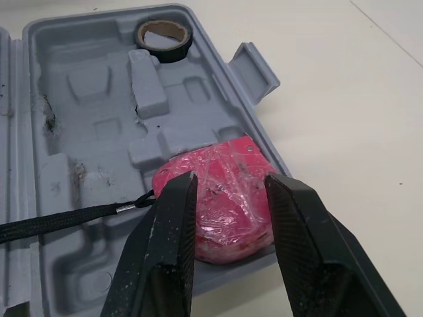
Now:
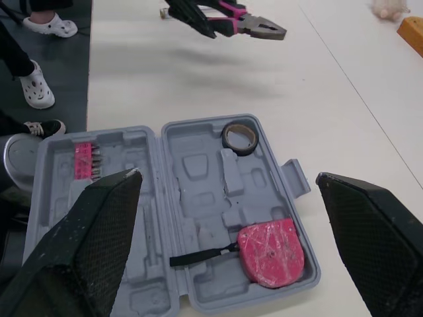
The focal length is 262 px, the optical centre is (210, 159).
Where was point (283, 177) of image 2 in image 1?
[233, 78]
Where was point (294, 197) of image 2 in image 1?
[253, 103]
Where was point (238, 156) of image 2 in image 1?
[161, 62]
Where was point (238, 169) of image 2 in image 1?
[159, 78]
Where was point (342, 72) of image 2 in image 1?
out of view
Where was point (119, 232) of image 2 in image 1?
on the gripper
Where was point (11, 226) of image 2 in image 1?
out of view
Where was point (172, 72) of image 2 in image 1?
out of view
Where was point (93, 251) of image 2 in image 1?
on the gripper
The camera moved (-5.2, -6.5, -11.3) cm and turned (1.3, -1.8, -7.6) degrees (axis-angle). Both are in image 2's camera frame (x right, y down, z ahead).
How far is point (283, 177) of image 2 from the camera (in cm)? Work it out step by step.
In image 1: (233, 78)
Lens distortion: small
Without the rotation = (233, 78) rotated by (-1.3, 1.8, 7.6) degrees = (251, 88)
Shift in y = 88 - 177 = -89 px
Pixels from centre = 88 - 159 = -71 px
Depth = (focal length * move down - pixels from centre * move ahead) / shift = (262 * (-6.5) - (-71) * (-11.3)) / (-89) = (-1703 - 802.3) / (-89) = -2505.3 / (-89) = 28.1 cm
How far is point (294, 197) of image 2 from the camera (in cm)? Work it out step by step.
In image 1: (253, 103)
Lens distortion: small
Without the rotation = (253, 103) rotated by (-1.3, 1.8, 7.6) degrees = (268, 116)
Shift in y = 116 - 197 = -81 px
Pixels from centre = 116 - 159 = -43 px
Depth = (focal length * move down - pixels from centre * move ahead) / shift = (262 * (-6.5) - (-43) * (-11.3)) / (-81) = (-1703 - 485.9) / (-81) = -2188.9 / (-81) = 27.0 cm
